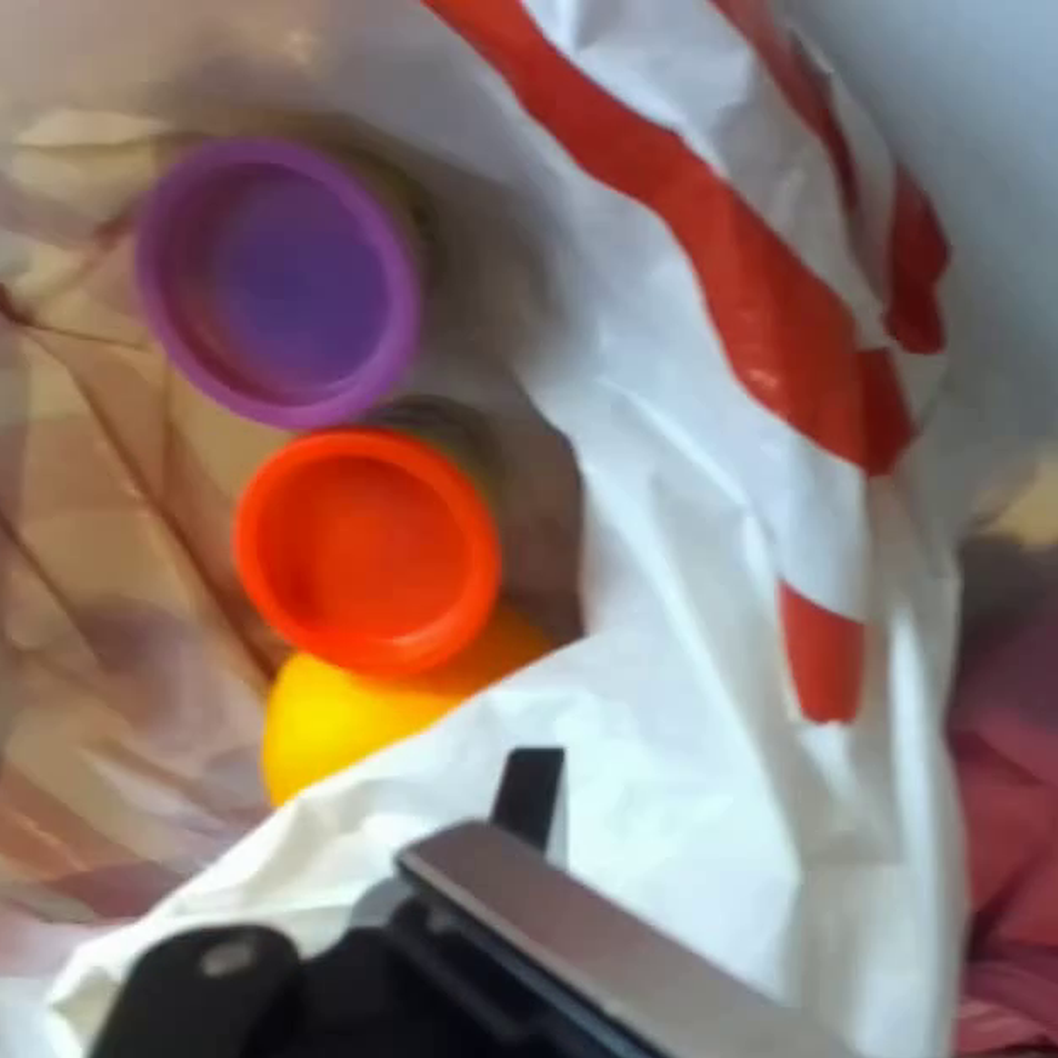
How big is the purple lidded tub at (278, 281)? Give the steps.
True span: about 4.8 cm
Opposite edges: (181, 369), (374, 194)
Span in pixels = sqrt((374 - 181)^2 + (369 - 194)^2) = 261 px
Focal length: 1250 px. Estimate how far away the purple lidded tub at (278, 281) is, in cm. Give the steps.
Distance = focal length * true span / span in pixels = 1250 * 4.8 / 261 = 23.0 cm
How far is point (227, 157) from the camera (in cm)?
21.0
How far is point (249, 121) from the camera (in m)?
0.236
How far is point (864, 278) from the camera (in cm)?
19.1
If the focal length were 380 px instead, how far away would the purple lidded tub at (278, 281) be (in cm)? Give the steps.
Distance = focal length * true span / span in pixels = 380 * 4.8 / 261 = 7.0 cm
